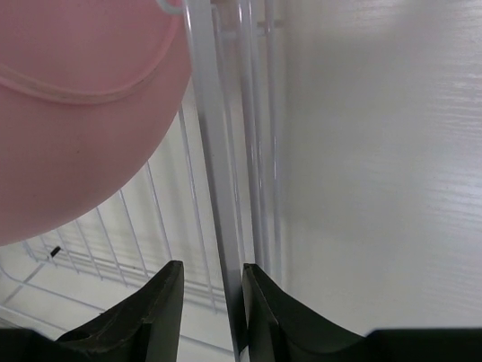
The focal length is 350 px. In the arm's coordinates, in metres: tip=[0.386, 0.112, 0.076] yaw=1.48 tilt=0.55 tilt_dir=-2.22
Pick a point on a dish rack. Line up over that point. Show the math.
Dish rack: pixel (202, 211)
Spot straight below the gripper: (278, 184)
Gap right in the image ≈ -0.054 m
Gap up in the image ≈ -0.035 m
Image right, in the arm's axes = (cos(yaw), sin(yaw)) = (cos(1.48), sin(1.48)) = (0.091, 0.996)
Image up, in the arm's axes = (-sin(yaw), cos(yaw)) = (-0.996, 0.091)
Move = gap right × image right + gap up × image up = -0.054 × (0.091, 0.996) + (-0.035) × (-0.996, 0.091) = (0.030, -0.057) m
Goal = tip + move = (0.386, 0.112) + (0.030, -0.057) = (0.416, 0.055) m
Length of the move = √(0.030² + (-0.057)²) = 0.064 m
Lined up before the move (within 0.02 m)? 0.064 ≥ 0.02, so no
